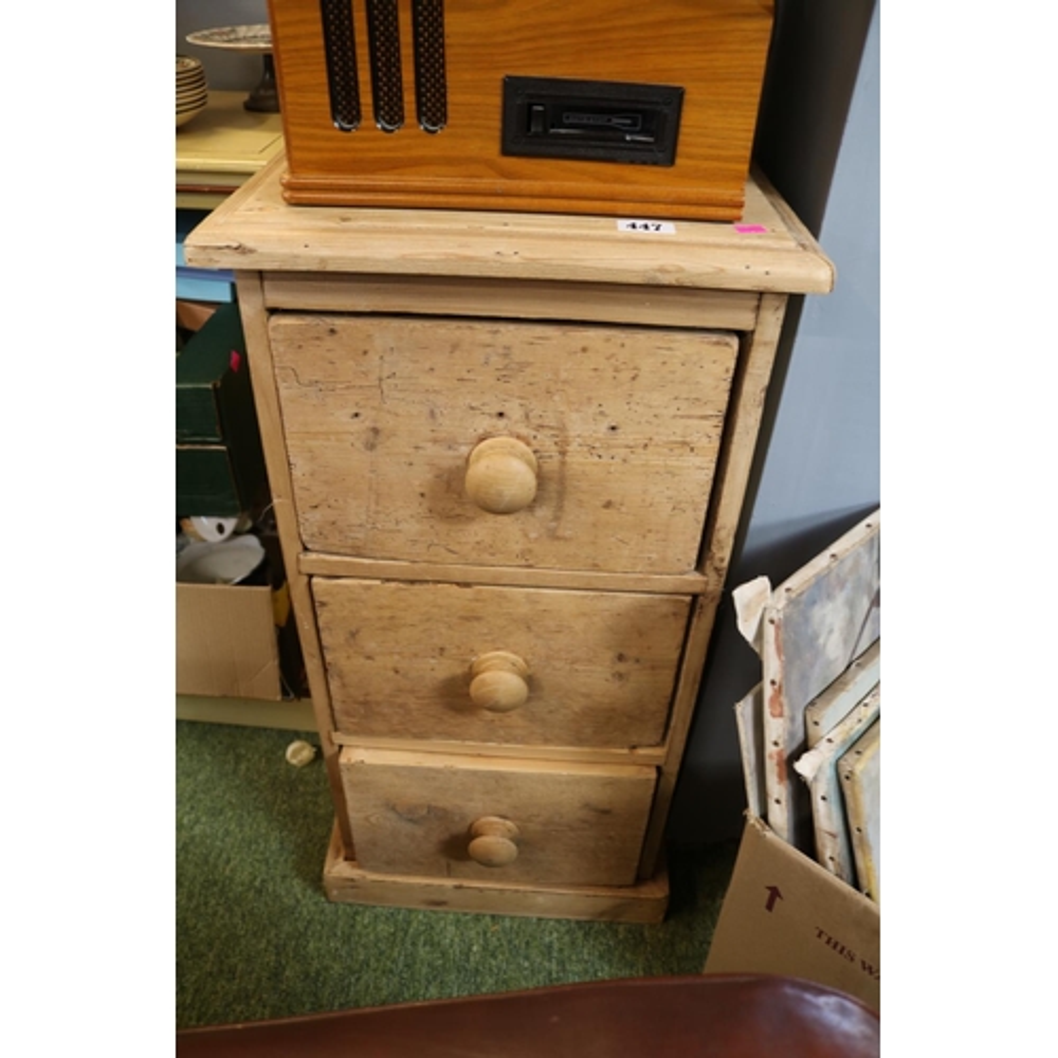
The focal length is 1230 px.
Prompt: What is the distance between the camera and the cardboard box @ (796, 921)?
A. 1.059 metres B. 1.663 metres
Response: A

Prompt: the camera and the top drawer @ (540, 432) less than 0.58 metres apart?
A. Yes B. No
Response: B

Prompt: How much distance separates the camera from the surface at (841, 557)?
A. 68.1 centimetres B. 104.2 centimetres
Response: B

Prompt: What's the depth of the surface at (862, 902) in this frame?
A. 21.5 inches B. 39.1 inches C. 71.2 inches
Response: B

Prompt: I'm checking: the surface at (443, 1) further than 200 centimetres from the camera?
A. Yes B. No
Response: B

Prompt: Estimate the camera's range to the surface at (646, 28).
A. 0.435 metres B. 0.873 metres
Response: B

